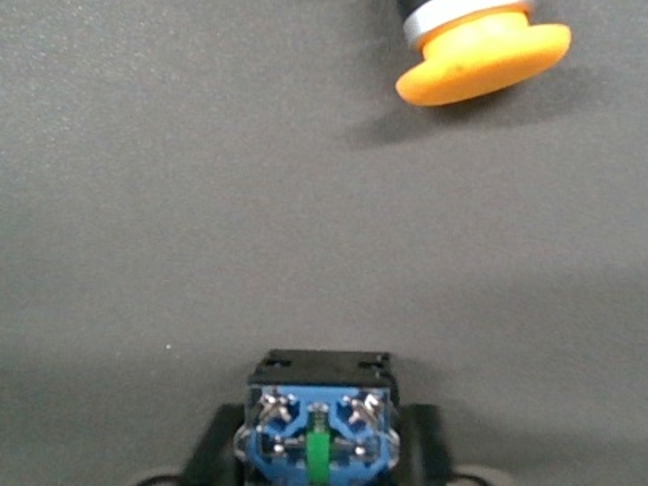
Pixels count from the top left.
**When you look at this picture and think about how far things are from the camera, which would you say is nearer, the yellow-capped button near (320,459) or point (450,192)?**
yellow-capped button near (320,459)

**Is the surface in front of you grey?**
Yes, it's grey.

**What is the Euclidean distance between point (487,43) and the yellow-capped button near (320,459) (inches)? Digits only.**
3.7

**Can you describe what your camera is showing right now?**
I see a plain grey surface with an orange-yellow, mushroom-shaped cap at the top right, attached to a silver ring and a black part. At the bottom edge there is a black device with a blue section, a green strip and some metal pieces, which is probably part of my gripper.

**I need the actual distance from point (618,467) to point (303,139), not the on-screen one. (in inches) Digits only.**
4.7

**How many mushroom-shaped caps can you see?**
I can see one mushroom-shaped cap.

